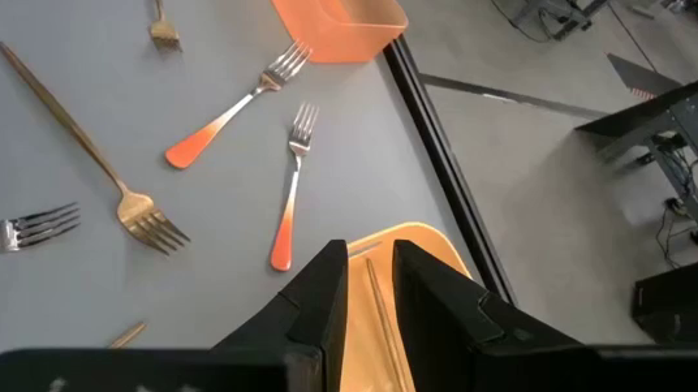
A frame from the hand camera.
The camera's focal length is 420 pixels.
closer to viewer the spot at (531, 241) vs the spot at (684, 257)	the spot at (531, 241)
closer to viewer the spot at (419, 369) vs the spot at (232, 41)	the spot at (419, 369)
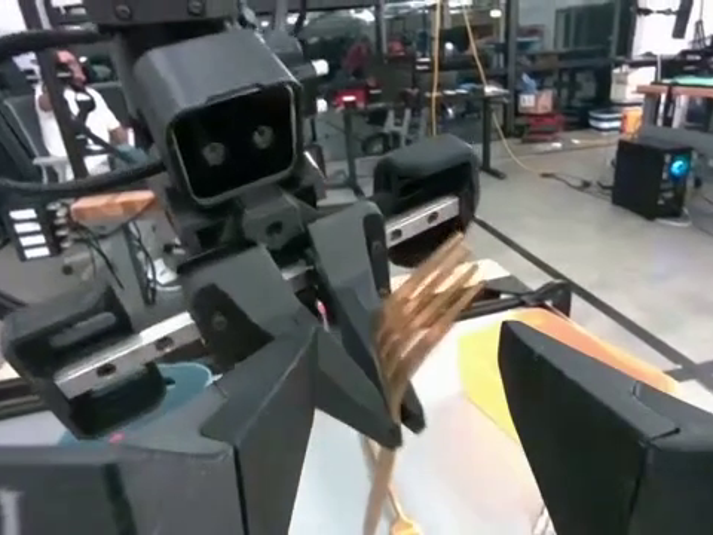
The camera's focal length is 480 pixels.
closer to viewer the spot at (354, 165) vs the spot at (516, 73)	the spot at (354, 165)
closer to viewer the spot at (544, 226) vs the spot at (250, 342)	the spot at (250, 342)
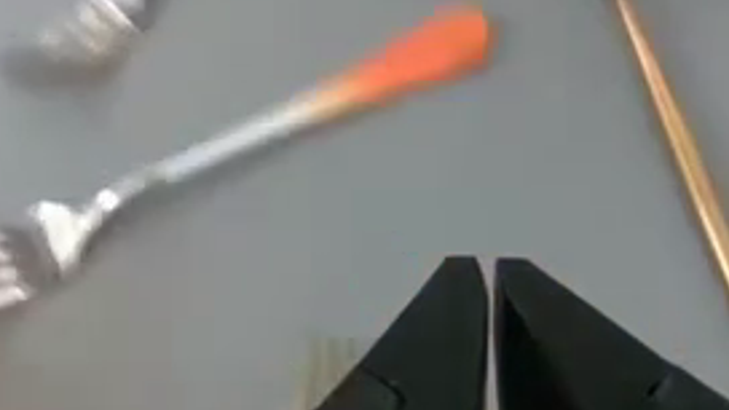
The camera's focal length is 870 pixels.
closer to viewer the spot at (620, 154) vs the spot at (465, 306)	the spot at (465, 306)
